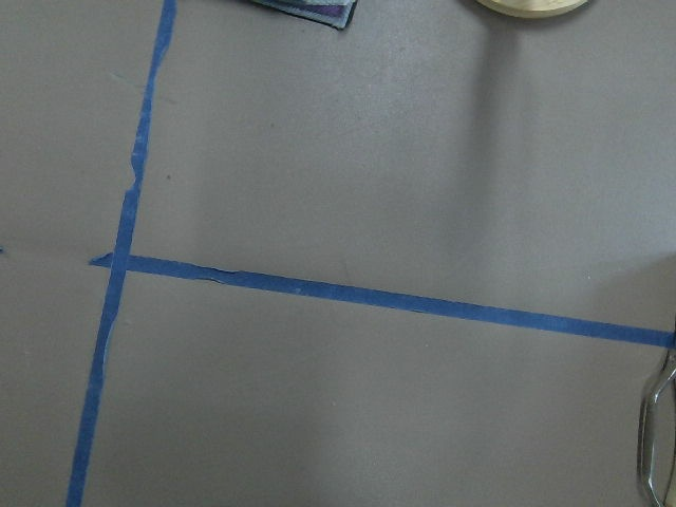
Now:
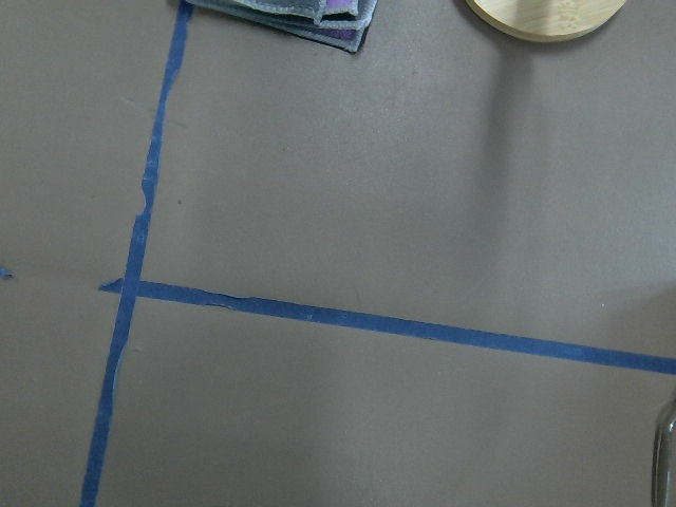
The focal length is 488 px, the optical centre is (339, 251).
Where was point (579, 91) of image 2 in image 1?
[565, 66]
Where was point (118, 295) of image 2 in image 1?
[108, 269]
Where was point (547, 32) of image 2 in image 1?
[533, 7]
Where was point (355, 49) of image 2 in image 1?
[342, 25]
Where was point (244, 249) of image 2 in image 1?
[233, 224]
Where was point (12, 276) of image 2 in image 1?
[2, 251]
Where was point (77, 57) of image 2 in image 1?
[66, 34]
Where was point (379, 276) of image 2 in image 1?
[367, 249]
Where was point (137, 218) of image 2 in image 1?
[127, 193]
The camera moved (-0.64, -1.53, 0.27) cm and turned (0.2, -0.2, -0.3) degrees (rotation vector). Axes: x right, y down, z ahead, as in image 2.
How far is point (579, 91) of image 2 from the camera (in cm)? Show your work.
In image 1: (565, 66)
Lens distortion: small
With the camera's turn undone = (565, 66) rotated by (-0.2, 0.2, 0.3) degrees = (568, 69)
Shift in y = 69 - 91 = -22 px
Pixels from centre = 69 - 251 = -182 px
Depth = (focal length · move down - pixels from centre · move ahead) / shift = (488 · (-1.53) - (-182) · 0.27) / (-22) = (-746.64 - (-49.14)) / (-22) = -697.5 / (-22) = 31.7 cm
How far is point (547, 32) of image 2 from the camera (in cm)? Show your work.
In image 1: (533, 7)
Lens distortion: small
With the camera's turn undone = (533, 7) rotated by (-0.2, 0.2, 0.3) degrees = (536, 10)
Shift in y = 10 - 32 = -22 px
Pixels from centre = 10 - 251 = -241 px
Depth = (focal length · move down - pixels from centre · move ahead) / shift = (488 · (-1.53) - (-241) · 0.27) / (-22) = (-746.64 - (-65.07)) / (-22) = -681.57 / (-22) = 31.0 cm
